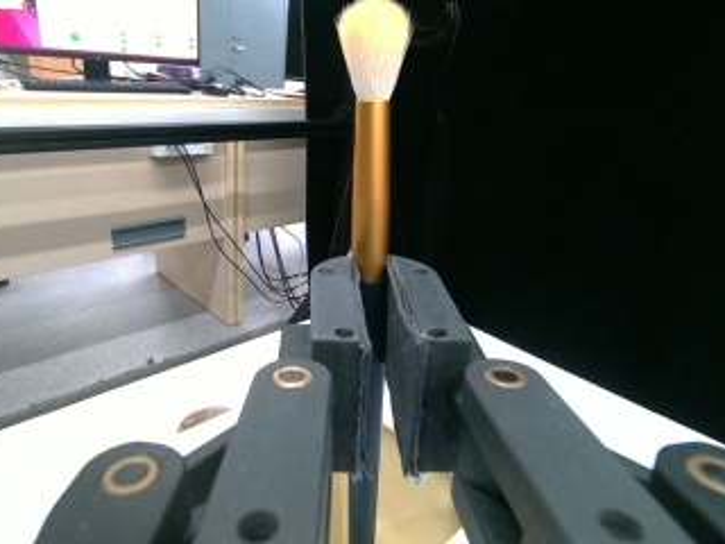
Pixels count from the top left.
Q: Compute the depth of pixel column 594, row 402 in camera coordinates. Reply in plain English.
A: It's roughly 38.6 centimetres from the lens.
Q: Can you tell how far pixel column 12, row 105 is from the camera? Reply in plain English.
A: That's 95.9 centimetres.
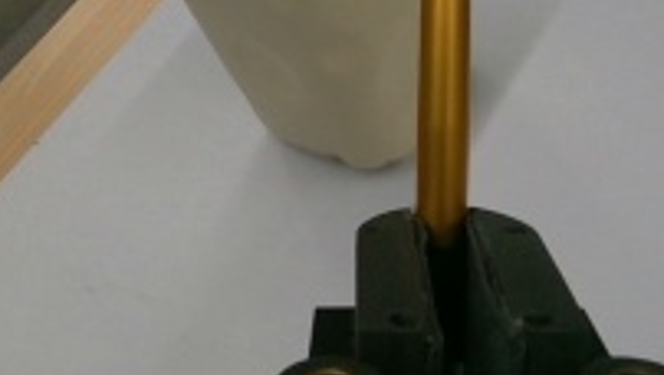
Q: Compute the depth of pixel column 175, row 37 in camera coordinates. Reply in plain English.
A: It's roughly 40.0 centimetres from the lens.
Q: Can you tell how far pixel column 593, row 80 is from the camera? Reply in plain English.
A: That's 29.7 centimetres.
